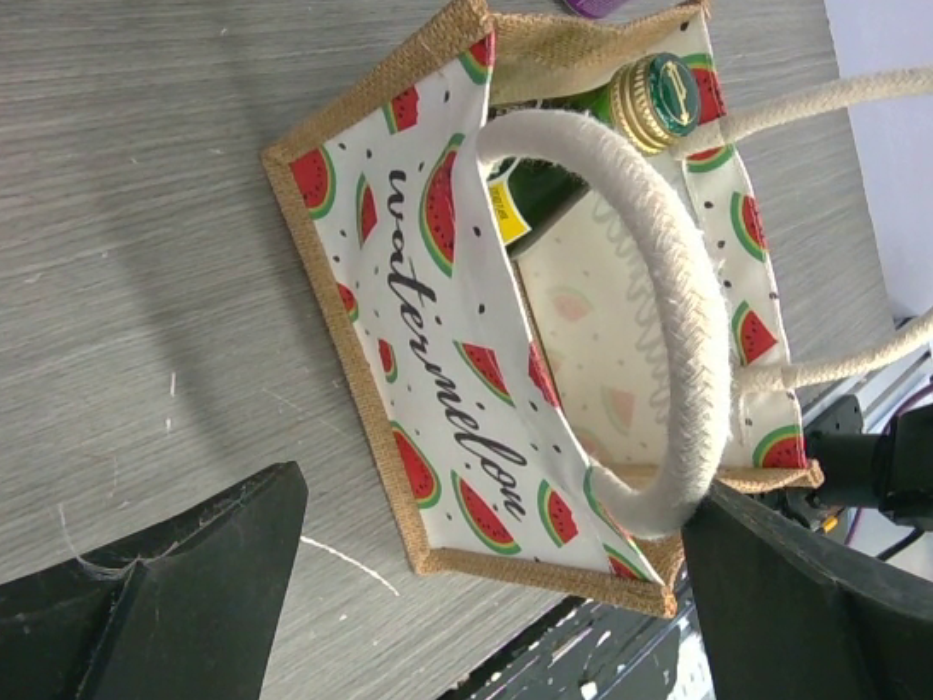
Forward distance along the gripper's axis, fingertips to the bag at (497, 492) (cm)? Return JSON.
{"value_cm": 6.8}
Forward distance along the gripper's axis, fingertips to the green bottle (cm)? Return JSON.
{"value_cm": 11.2}
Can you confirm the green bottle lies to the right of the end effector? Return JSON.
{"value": true}
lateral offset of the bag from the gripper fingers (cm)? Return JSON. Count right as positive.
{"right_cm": 0.1}
